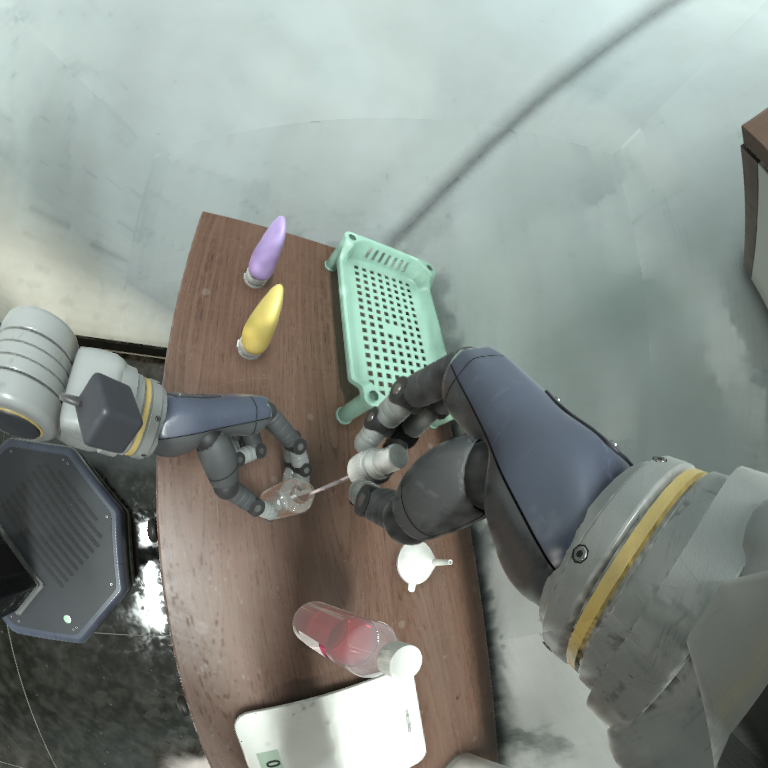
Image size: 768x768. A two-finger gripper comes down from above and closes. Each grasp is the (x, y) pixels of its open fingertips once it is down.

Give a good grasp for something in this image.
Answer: [[255, 242], [286, 241]]

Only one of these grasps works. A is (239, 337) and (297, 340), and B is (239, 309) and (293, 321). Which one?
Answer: B

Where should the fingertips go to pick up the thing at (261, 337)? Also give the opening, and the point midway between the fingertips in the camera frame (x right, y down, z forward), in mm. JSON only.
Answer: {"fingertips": [[246, 314], [283, 315]], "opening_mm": 40, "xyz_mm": [-119, -70, 322]}

